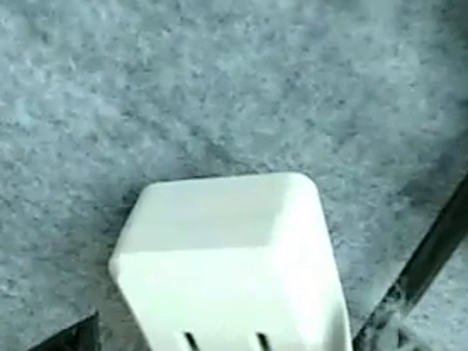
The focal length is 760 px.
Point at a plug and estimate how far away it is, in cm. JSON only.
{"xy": [222, 268], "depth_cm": 10.8}
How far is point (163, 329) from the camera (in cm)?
11.9
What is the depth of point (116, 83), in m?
0.12
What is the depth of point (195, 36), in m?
0.12
